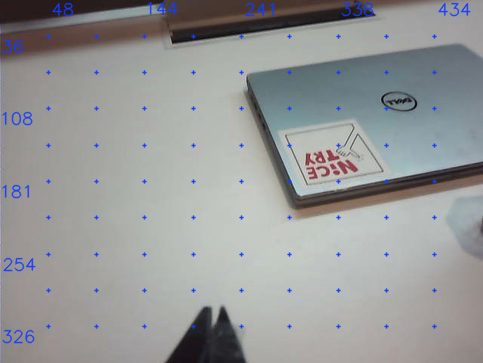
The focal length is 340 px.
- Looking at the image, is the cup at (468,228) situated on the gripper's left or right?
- Right
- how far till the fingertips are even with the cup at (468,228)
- 18.5 centimeters
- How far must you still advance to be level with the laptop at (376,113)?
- 31.7 centimeters
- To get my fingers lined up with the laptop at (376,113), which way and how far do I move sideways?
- 15.3 centimeters to the right
